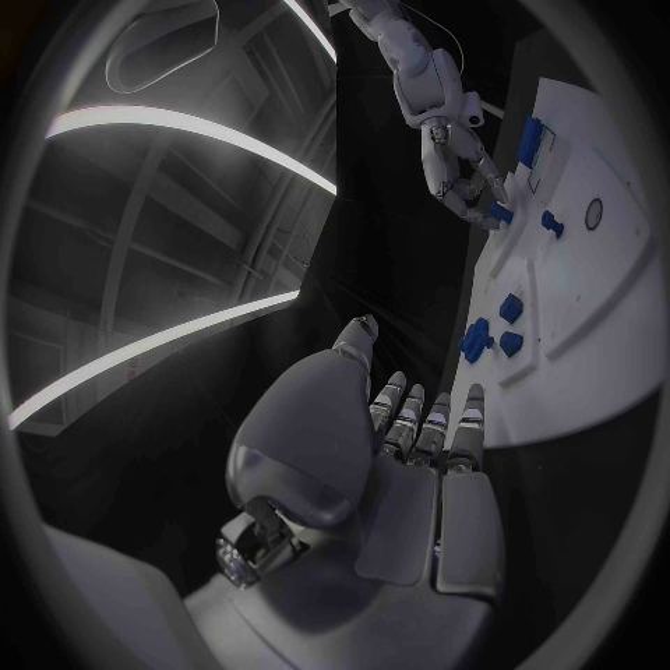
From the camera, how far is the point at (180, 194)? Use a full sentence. The range from the camera to the point at (180, 194) is 1.38 meters.
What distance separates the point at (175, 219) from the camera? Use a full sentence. The camera is separated from the point at (175, 219) by 1.45 meters.
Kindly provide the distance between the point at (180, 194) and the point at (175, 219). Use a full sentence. In the real scene, the point at (180, 194) and the point at (175, 219) are separated by 0.22 meters, point to point.
